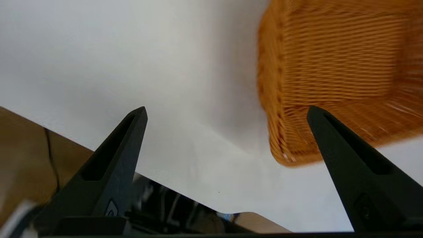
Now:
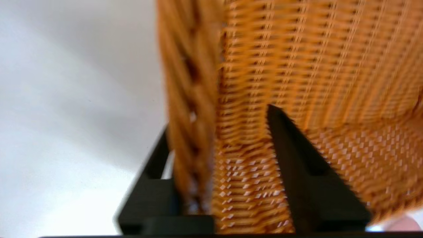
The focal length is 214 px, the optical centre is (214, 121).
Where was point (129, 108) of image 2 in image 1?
[231, 83]
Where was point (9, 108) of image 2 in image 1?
[178, 79]
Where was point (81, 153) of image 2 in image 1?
[201, 112]
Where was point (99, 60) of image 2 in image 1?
[222, 55]
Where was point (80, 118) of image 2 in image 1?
[206, 88]
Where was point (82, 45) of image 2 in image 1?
[216, 47]
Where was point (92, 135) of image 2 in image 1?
[209, 100]
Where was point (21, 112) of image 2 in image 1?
[182, 82]
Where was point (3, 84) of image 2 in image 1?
[180, 65]
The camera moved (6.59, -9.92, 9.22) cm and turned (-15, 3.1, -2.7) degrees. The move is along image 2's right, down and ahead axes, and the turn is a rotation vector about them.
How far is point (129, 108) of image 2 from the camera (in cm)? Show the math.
Match in image 1: (231, 83)
Lens distortion: small
Corrected for the turn = (231, 83) rotated by (15, -3.1, 2.7) degrees = (224, 22)
Parallax in x = 224 - 129 = 95 px
Pixels from centre = 224 - 214 = 10 px
Depth = (focal length · move right - pixels from centre · move ahead) / parallax = (214 · 6.59 - 10 · 9.22) / 95 = (1410.26 - 92.2) / 95 = 1318.06 / 95 = 13.9 cm
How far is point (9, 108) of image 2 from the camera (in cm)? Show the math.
Match in image 1: (178, 79)
Lens distortion: small
Corrected for the turn = (178, 79) rotated by (15, -3.1, 2.7) degrees = (166, 13)
Parallax in x = 166 - 9 = 157 px
Pixels from centre = 166 - 214 = -48 px
Depth = (focal length · move right - pixels from centre · move ahead) / parallax = (214 · 6.59 - (-48) · 9.22) / 157 = (1410.26 - (-442.56)) / 157 = 1852.82 / 157 = 11.8 cm
